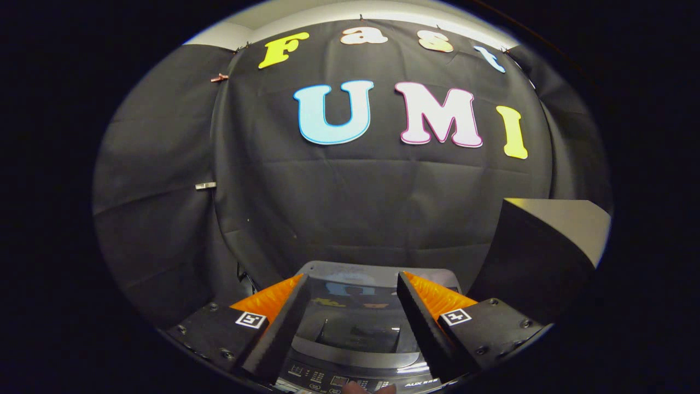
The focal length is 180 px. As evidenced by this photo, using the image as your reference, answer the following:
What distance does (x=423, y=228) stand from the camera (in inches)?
11.73

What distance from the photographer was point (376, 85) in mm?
236

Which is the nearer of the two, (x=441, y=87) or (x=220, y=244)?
(x=441, y=87)

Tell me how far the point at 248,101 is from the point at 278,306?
40.1cm

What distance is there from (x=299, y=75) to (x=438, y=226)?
16.46 inches

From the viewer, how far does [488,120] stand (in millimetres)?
224

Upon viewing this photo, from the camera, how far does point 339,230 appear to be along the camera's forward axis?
1.048 feet

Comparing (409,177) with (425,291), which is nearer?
(425,291)

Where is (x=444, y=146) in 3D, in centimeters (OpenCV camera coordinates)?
(14.7, -10.7, 25.2)

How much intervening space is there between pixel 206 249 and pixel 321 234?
0.28 m

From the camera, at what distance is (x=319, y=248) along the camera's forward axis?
1.117ft

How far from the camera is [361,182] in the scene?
0.944 feet

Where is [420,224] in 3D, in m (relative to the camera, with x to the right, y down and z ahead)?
(0.114, 0.041, 0.296)

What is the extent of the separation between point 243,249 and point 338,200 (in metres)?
0.27

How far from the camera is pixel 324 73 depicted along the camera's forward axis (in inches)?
9.34

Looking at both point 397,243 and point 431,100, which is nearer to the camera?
point 431,100

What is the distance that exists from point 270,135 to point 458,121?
331 mm

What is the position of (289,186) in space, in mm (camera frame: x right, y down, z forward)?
(-118, -37, 305)

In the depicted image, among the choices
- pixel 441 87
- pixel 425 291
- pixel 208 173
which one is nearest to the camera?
pixel 425 291

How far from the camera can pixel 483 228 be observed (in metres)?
0.30

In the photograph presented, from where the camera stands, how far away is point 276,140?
28.3 centimetres

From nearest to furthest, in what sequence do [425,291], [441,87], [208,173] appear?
[425,291] < [441,87] < [208,173]

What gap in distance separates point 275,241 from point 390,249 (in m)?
0.24
